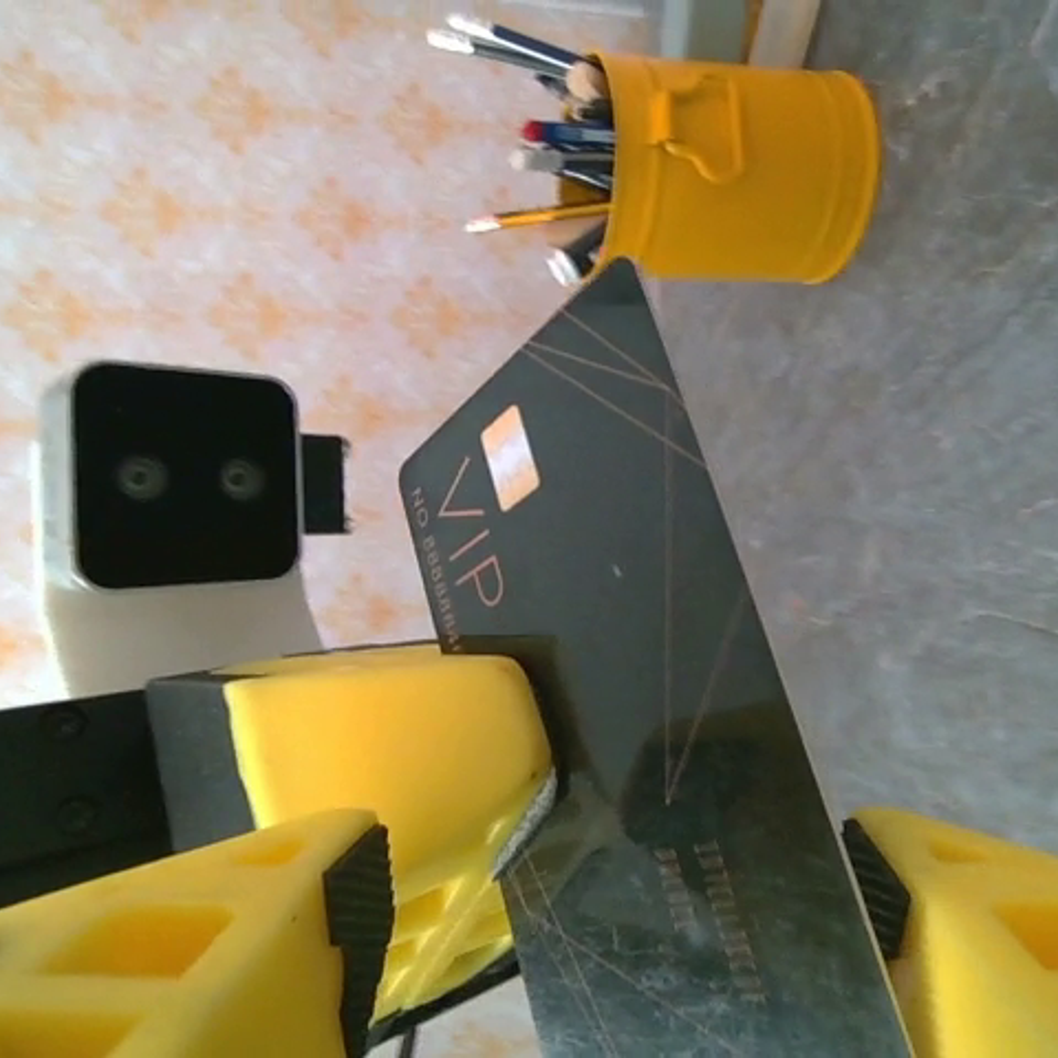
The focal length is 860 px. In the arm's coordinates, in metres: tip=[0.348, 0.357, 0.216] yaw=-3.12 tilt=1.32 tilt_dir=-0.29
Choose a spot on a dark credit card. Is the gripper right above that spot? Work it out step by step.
Dark credit card: pixel (600, 620)
Going straight down, the gripper lands at: (620, 844)
Gap right in the image ≈ -0.005 m
Gap up in the image ≈ 0.024 m
Image right, in the arm's axes = (cos(yaw), sin(yaw)) = (cos(-3.12), sin(-3.12)) = (-1.000, -0.022)
Image up, in the arm's axes = (-sin(yaw), cos(yaw)) = (0.022, -1.000)
Move = gap right × image right + gap up × image up = -0.005 × (-1.000, -0.022) + 0.024 × (0.022, -1.000) = (0.006, -0.024) m
Goal = tip + move = (0.348, 0.357) + (0.006, -0.024) = (0.354, 0.333) m
Distance to move = √(0.006² + (-0.024)²) = 0.025 m
Lined up (within 0.02 m)? 0.025 ≥ 0.02, so no
